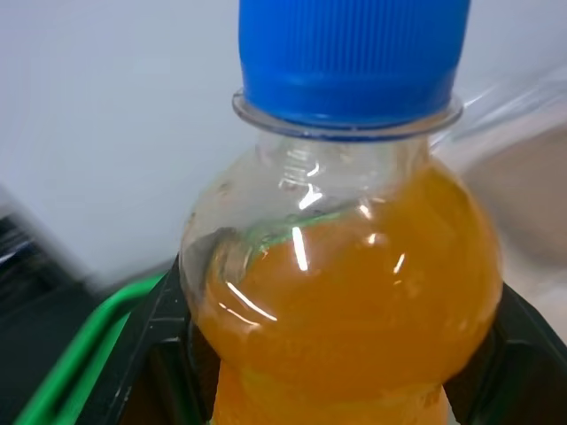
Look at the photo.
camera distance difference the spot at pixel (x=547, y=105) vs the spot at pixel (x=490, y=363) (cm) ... 35.0
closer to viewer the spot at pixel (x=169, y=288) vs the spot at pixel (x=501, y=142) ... spot at pixel (x=169, y=288)
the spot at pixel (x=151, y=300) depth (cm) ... 6.9
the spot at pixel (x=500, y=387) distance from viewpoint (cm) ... 6.6
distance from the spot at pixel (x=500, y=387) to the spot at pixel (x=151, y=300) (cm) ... 7.0
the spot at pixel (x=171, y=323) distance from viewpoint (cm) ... 6.3
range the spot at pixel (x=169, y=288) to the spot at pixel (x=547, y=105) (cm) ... 50.6
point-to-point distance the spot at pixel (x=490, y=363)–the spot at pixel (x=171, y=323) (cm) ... 6.0
